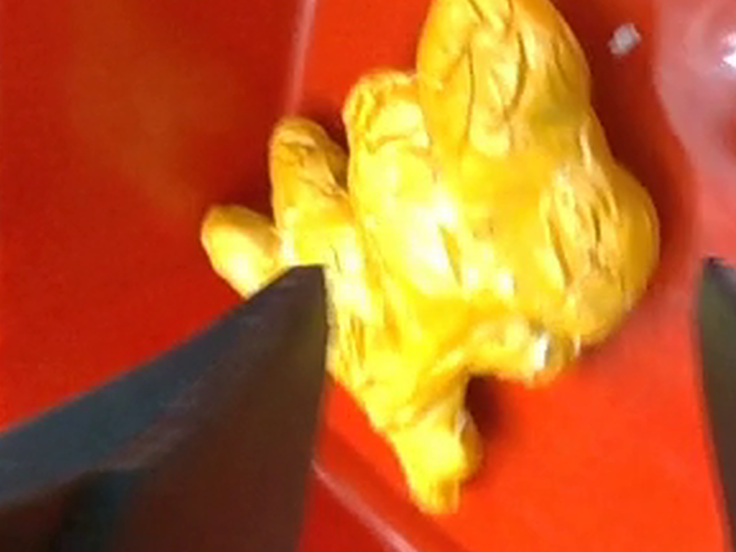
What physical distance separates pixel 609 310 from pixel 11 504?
0.135 metres

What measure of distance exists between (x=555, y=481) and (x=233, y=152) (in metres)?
0.112

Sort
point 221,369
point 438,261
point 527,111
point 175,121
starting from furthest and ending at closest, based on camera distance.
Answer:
1. point 175,121
2. point 438,261
3. point 527,111
4. point 221,369

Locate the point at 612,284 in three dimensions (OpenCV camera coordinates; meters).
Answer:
(0.044, 0.002, 0.180)

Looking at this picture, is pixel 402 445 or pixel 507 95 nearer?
pixel 507 95

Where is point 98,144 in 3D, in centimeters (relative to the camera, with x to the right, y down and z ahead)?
(-5.9, -3.0, 23.0)

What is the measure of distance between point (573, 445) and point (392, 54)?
0.097m

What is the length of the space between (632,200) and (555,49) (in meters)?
0.031

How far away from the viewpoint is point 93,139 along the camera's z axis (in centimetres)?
22.8

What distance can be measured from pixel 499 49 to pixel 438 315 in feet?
0.187

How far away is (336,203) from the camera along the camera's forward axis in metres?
0.227

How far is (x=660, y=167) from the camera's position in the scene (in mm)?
185

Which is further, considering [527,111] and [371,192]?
[371,192]

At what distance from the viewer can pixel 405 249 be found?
0.199 m

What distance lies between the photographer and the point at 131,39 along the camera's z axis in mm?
219

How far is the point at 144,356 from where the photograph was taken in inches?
11.00

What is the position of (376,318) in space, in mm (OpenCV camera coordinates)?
(2, 9, 221)

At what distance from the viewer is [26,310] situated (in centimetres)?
24.6

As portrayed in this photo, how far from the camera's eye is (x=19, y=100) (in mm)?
211

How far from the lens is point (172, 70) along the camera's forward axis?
231 millimetres

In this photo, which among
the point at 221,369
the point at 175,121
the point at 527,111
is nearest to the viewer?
the point at 221,369

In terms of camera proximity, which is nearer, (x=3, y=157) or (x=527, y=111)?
(x=527, y=111)

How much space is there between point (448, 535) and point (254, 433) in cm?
17.1
